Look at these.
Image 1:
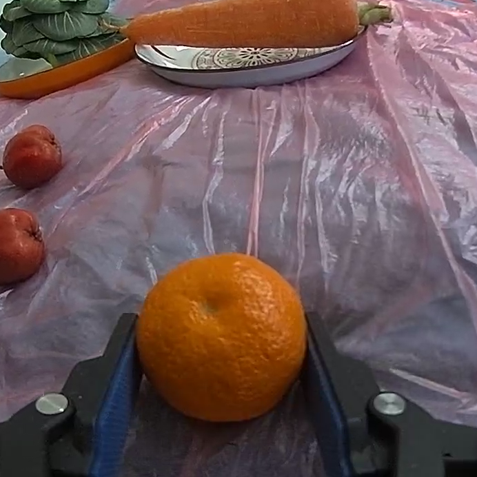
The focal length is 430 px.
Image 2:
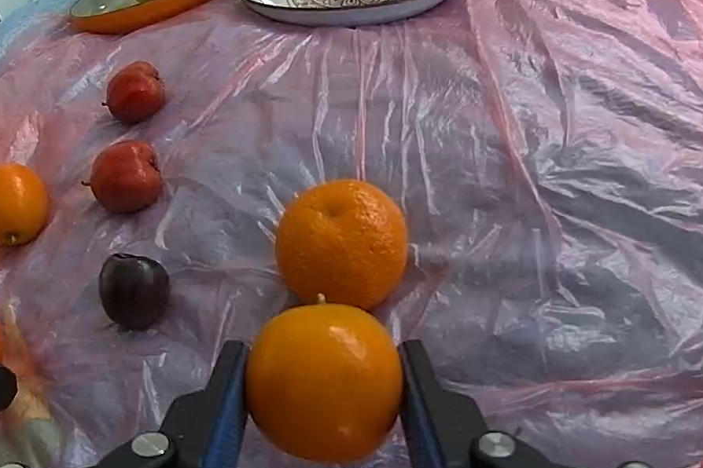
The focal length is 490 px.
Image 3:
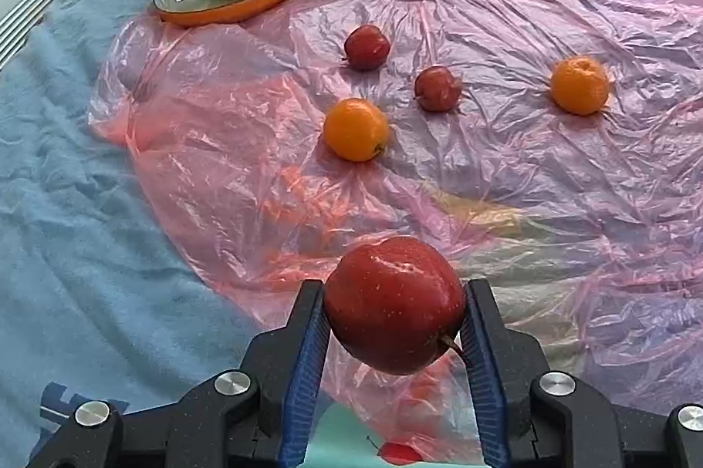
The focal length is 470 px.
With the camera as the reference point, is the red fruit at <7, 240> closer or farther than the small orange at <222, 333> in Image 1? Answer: farther
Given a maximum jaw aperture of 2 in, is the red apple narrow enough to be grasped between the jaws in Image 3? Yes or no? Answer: yes
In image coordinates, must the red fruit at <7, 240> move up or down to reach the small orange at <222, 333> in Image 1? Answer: down
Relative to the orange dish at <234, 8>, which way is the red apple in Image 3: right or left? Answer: right
